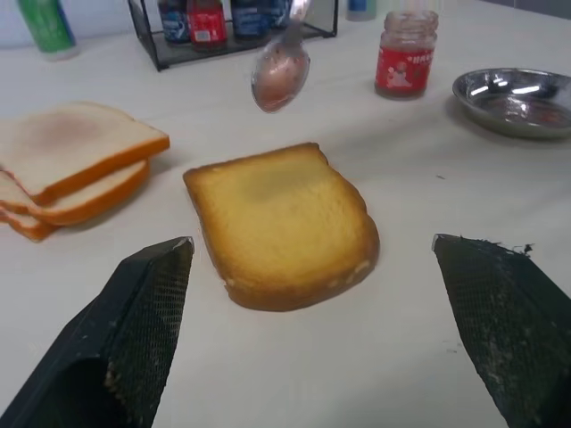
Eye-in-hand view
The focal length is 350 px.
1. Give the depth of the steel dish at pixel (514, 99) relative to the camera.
Around 37.1 centimetres
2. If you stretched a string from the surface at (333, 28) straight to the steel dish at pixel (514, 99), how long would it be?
Around 33.8 centimetres
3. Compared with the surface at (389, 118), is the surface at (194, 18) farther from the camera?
Yes
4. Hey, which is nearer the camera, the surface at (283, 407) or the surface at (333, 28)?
The surface at (283, 407)
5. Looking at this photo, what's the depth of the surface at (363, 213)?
Around 23.2 centimetres
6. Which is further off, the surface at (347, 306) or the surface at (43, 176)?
The surface at (43, 176)
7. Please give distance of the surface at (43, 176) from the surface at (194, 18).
Around 37.5 centimetres
